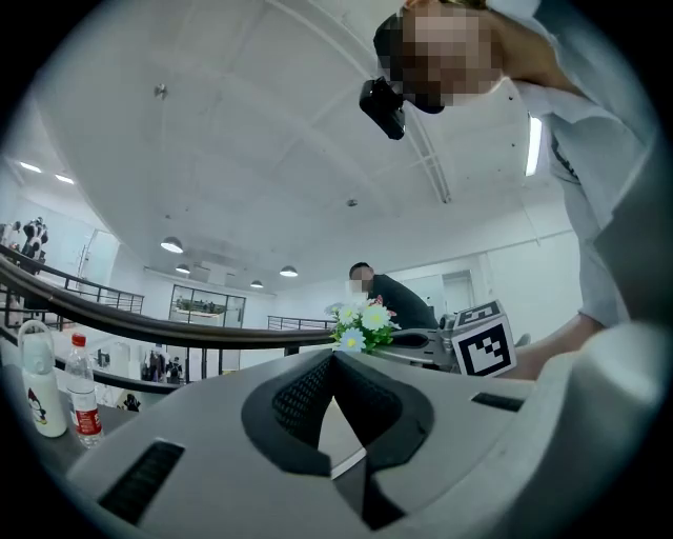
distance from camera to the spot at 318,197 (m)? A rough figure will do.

3.3

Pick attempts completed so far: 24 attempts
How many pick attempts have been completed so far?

So far, 24 attempts have been completed.

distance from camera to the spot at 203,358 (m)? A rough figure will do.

5.0

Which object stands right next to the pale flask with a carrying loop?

A clear plastic bottle with a red cap stands next to the flask.

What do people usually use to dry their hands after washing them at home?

A towel

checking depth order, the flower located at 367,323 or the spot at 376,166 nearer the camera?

flower located at 367,323

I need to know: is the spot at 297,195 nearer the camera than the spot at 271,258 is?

Yes

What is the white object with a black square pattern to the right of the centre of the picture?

It is a block or panel printed with a black-and-white square marker.

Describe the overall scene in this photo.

The photo shows a bright white indoor space with railings and hanging lamps, seen through a fisheye lens. A person in a light top leans in from the right, and another person in dark clothes is farther back behind some flowers. Two drink bottles stand at the left, and the grey and black gripper fills the foreground.

